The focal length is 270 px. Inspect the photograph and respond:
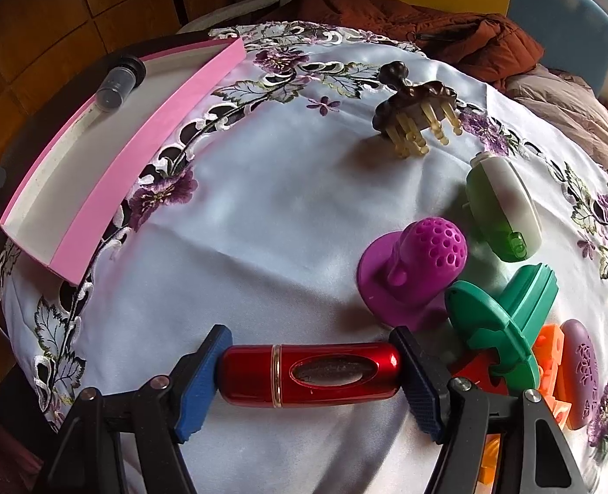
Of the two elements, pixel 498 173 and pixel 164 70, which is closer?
pixel 498 173

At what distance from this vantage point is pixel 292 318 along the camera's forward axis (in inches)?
4.83

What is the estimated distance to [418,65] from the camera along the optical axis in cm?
24.5

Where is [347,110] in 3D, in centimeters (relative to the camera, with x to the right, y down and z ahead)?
(3.4, -10.9, 19.2)

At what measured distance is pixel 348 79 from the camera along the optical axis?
0.220 metres

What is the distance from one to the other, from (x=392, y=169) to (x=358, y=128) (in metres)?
0.045

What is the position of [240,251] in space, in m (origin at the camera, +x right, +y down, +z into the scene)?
(-0.033, 0.002, 0.139)

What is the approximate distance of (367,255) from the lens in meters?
0.137

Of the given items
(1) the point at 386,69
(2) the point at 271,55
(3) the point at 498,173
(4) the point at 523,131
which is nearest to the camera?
(3) the point at 498,173

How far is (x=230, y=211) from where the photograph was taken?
0.493 feet

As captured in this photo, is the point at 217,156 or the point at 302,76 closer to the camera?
the point at 217,156

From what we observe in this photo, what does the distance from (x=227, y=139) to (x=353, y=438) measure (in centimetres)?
20.2

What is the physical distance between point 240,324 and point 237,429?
51 mm

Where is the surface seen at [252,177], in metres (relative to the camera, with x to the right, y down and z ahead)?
(-0.032, -0.043, 0.162)

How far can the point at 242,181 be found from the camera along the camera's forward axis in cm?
16.1

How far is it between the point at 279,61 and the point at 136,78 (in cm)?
18.6

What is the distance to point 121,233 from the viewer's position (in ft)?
0.524

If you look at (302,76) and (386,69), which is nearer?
(386,69)

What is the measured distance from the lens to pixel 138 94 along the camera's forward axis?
0.247m

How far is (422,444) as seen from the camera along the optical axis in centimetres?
9.1

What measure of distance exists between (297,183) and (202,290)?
8.2cm

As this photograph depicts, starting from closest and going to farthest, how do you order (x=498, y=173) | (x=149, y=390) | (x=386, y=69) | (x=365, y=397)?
(x=149, y=390) → (x=365, y=397) → (x=498, y=173) → (x=386, y=69)

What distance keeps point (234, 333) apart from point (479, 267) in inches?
5.49
